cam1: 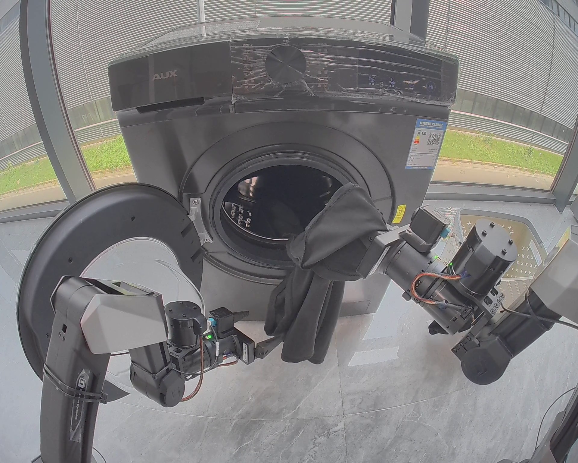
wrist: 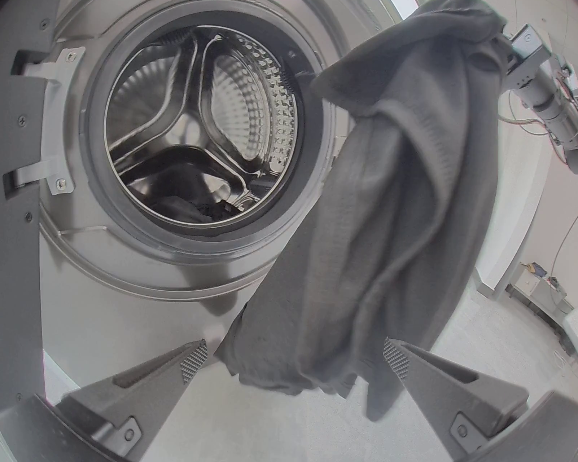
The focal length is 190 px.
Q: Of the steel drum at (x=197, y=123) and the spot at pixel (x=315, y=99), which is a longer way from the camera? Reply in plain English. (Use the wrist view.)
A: The steel drum at (x=197, y=123) is more distant.
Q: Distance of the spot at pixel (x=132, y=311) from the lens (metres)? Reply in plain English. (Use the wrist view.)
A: I'd say 0.176 m.
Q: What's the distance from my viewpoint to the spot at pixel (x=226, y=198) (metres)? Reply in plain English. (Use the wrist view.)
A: Looks like 0.532 m.
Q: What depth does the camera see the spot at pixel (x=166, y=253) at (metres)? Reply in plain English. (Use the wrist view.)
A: Around 0.197 m.
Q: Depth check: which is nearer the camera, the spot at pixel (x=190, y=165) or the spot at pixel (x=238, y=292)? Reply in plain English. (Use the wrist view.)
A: Looks like the spot at pixel (x=238, y=292).
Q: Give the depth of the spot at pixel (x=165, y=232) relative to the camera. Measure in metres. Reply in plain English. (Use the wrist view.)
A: It's roughly 0.191 m from the lens.
